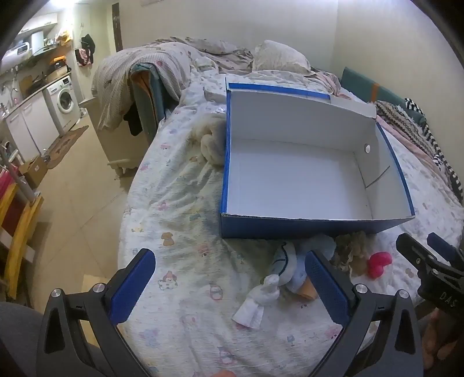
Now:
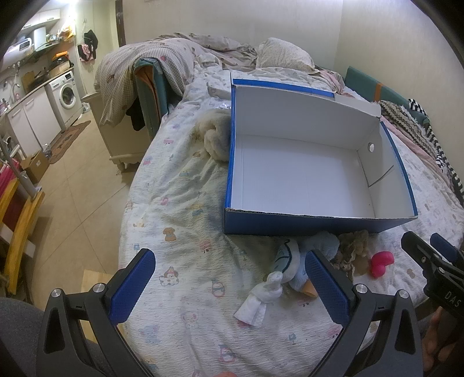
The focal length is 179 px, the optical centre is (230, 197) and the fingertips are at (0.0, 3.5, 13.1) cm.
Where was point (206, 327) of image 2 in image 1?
[205, 330]
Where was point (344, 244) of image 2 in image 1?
[341, 246]
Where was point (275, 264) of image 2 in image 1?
[272, 267]
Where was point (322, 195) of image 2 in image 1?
[318, 198]
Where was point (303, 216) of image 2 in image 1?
[299, 219]
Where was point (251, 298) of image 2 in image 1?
[249, 301]
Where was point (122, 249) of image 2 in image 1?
[121, 254]
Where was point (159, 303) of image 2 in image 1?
[158, 307]
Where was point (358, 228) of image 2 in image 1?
[355, 229]
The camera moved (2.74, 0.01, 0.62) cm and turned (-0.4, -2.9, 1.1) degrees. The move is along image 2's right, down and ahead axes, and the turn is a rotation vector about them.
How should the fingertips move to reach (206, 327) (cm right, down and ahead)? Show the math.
Match in image 1: (205, 330)
Lens distortion: too large to triangulate
Estimated depth ≈ 18.4 cm
Right of the camera ≈ -3.0 cm
Down from the camera ≈ 16.7 cm
Offset = (right, down, depth) - fingertips = (-3.0, 16.7, 18.4) - (0.0, 3.5, 13.1) = (-3.0, 13.2, 5.3) cm
Would closing now pinch that exact spot? no
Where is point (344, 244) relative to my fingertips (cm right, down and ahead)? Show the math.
Match in image 1: (341, 246)
Lens distortion: too large to triangulate
Estimated depth ≈ 24.6 cm
Right of the camera ≈ 18.9 cm
Down from the camera ≈ 7.8 cm
Offset = (right, down, depth) - fingertips = (18.9, 7.8, 24.6) - (0.0, 3.5, 13.1) = (18.9, 4.3, 11.5) cm
Would closing now pinch that exact spot? no
